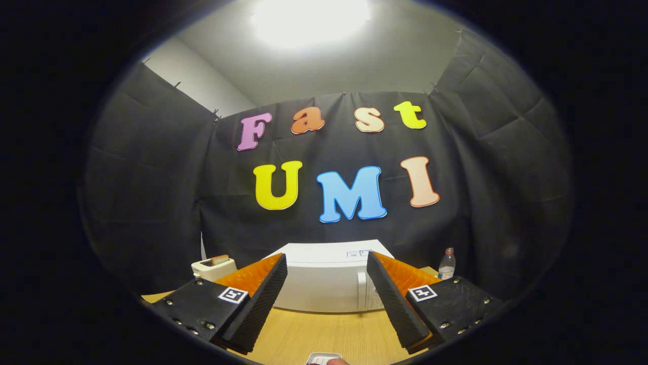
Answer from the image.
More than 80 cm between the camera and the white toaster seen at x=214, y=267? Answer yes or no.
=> No
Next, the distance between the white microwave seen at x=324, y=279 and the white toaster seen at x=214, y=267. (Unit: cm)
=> 45.4 cm
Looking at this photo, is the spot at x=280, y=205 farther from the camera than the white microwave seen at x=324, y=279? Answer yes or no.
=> Yes
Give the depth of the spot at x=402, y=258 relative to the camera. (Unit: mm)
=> 677 mm
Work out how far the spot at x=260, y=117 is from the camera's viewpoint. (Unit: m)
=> 1.052 m
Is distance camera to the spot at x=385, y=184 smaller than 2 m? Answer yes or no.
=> Yes
